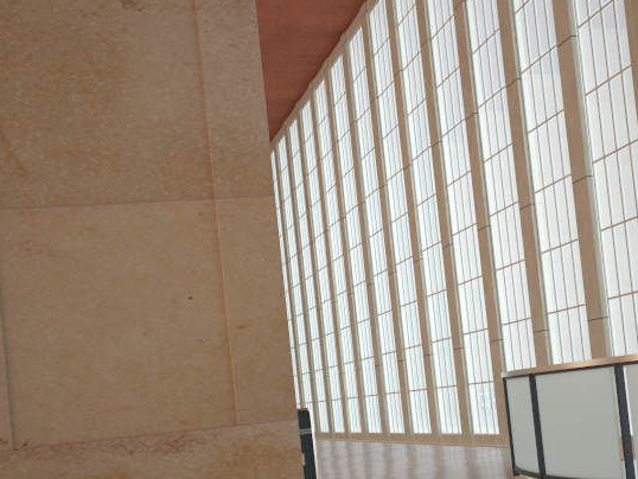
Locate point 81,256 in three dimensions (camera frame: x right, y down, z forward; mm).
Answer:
(-2072, 162, 9366)

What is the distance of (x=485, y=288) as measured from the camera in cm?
3243

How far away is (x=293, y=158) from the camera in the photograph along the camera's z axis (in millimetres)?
58540

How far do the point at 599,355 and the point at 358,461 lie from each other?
6.61 metres

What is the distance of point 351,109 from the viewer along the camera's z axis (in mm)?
46118

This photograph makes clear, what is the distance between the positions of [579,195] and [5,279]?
764 inches

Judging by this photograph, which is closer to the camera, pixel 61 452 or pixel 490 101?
pixel 61 452

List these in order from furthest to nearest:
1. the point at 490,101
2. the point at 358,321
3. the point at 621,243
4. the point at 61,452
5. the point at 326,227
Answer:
1. the point at 326,227
2. the point at 358,321
3. the point at 490,101
4. the point at 621,243
5. the point at 61,452

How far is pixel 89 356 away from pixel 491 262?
23841 millimetres

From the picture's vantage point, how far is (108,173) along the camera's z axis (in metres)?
9.55

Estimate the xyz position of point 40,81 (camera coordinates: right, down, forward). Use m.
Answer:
(-2.42, -1.36, 9.57)

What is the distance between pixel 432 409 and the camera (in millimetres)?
37927

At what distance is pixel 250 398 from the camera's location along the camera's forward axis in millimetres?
9441

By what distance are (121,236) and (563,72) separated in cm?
1949

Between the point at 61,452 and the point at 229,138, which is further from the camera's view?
the point at 229,138

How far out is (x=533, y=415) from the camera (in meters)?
15.0

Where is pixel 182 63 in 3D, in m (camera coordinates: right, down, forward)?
(-1.23, -1.58, 9.88)

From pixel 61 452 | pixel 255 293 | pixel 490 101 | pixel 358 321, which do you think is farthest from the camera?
pixel 358 321

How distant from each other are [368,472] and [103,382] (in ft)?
44.9

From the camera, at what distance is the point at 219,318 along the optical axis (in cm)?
954

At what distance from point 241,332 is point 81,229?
1.66 m

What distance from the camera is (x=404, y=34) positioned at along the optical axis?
39.1 meters
